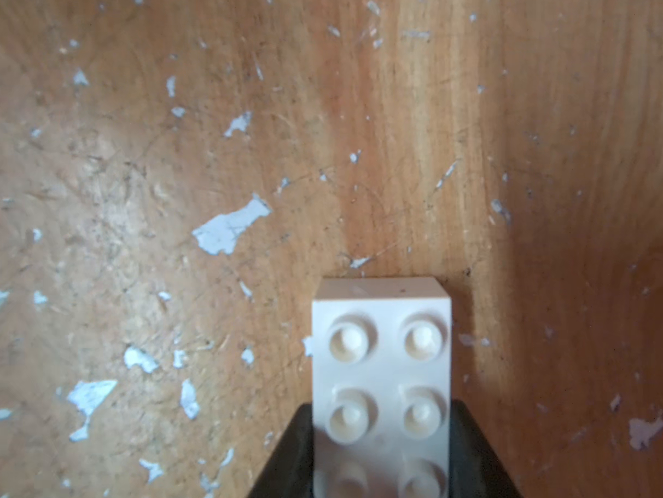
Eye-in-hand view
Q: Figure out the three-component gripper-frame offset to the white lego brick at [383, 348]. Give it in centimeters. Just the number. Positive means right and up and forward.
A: [-0.1, 2.5, 0.0]
